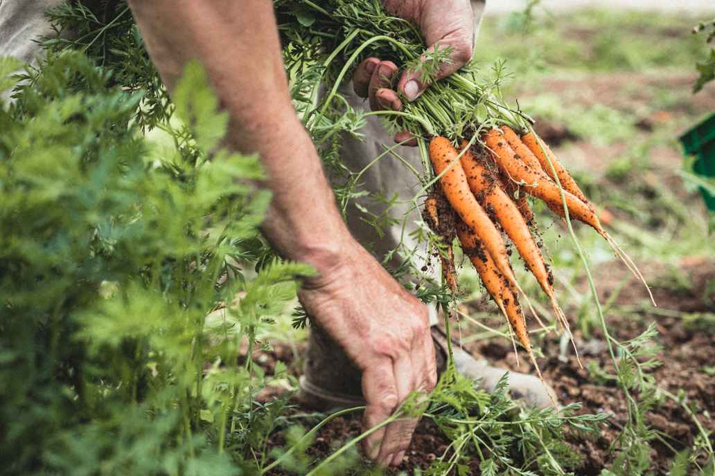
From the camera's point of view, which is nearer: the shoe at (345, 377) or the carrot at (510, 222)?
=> the carrot
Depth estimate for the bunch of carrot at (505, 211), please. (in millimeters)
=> 726 millimeters
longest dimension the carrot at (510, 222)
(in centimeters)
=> 17.2 centimeters
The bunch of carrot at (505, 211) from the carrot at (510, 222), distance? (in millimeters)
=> 10 millimeters
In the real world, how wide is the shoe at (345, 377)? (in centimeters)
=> 9.8 centimeters
